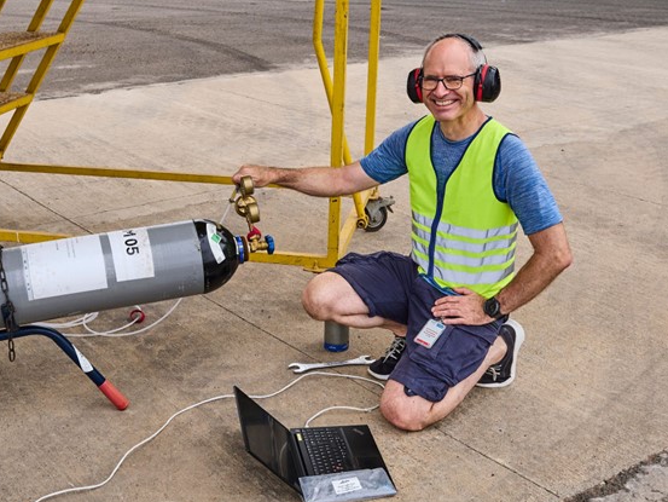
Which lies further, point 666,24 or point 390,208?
point 666,24

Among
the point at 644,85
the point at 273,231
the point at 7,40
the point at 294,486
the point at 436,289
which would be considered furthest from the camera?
the point at 644,85

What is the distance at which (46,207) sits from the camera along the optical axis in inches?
227

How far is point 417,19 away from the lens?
14999 millimetres

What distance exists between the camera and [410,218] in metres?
5.66

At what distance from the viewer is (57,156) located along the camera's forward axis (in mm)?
6823

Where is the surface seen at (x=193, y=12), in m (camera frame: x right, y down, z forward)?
(-2.22, -3.77, 15.55)

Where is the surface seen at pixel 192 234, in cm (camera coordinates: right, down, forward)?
(-49, -6, 342)

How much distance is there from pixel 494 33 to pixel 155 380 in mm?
10887

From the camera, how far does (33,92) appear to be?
15.6 ft

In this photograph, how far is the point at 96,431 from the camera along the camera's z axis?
3387mm

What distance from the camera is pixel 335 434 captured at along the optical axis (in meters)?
3.24

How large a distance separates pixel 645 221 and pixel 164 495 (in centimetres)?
356

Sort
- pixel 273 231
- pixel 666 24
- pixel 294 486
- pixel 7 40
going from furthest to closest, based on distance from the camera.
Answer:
1. pixel 666 24
2. pixel 273 231
3. pixel 7 40
4. pixel 294 486

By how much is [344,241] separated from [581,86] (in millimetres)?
5704

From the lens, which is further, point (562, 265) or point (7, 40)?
point (7, 40)

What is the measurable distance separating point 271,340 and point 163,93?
5.38 meters

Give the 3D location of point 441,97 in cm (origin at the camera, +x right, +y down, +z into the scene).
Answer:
(37, -53, 336)

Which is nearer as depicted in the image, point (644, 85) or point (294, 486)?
point (294, 486)

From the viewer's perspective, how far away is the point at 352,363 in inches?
152

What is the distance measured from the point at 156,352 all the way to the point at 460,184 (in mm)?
1443

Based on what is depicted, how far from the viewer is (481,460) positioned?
322 cm

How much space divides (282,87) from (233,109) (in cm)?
115
